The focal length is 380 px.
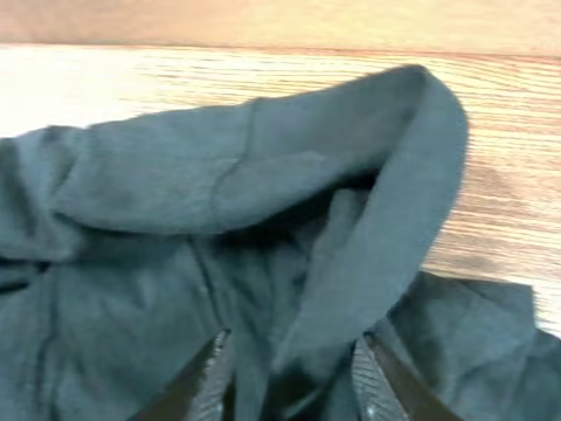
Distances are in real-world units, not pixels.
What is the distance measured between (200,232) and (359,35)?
11.9 cm

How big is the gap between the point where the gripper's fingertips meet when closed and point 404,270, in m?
0.04

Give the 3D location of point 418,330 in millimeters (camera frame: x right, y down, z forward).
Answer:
(47, 41, 126)

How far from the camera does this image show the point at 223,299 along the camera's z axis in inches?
5.54

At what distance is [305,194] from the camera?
137 millimetres

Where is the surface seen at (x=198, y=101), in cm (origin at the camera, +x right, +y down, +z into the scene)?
(-4.0, -5.4, 18.9)

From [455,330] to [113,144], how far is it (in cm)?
14.4

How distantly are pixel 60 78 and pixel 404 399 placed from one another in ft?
0.71

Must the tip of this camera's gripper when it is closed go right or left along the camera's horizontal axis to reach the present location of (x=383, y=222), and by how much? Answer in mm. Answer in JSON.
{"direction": "right", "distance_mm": 26}

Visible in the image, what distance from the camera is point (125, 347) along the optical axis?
0.14m

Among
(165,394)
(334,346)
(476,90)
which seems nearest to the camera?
(165,394)

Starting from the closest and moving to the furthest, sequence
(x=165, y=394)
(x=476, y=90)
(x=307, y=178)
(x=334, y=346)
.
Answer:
(x=165, y=394) → (x=334, y=346) → (x=307, y=178) → (x=476, y=90)

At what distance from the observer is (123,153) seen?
15.1cm

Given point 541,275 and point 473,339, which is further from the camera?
point 541,275

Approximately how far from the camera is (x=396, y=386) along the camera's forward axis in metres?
0.06

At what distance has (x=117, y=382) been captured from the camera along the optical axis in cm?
13.2

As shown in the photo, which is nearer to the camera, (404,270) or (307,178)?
(404,270)

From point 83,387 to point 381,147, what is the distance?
0.13 meters

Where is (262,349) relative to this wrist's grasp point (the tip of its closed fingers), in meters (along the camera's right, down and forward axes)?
(-0.012, 0.014, 0.037)

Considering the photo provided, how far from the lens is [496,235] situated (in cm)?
15.6

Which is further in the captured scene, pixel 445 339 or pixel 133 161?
pixel 133 161

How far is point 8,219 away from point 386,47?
0.18m

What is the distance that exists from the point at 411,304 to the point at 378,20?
125 mm

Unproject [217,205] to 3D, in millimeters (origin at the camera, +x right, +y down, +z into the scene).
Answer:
(-22, -2, 137)

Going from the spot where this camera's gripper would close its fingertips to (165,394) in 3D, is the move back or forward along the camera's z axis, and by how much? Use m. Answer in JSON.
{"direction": "back", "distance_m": 0.032}

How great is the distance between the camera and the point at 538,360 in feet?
0.40

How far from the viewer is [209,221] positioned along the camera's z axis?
139mm
